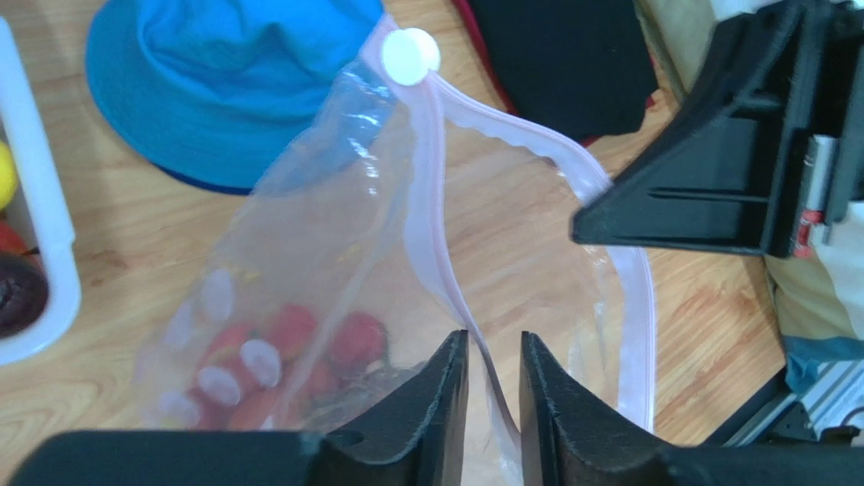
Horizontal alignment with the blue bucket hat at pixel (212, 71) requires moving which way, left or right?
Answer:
Left.
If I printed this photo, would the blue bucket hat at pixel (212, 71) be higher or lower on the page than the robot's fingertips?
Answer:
Higher.
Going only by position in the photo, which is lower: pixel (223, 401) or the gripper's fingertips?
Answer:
Pixel (223, 401).
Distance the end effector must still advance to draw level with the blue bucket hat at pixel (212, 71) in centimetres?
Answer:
26.5 cm.
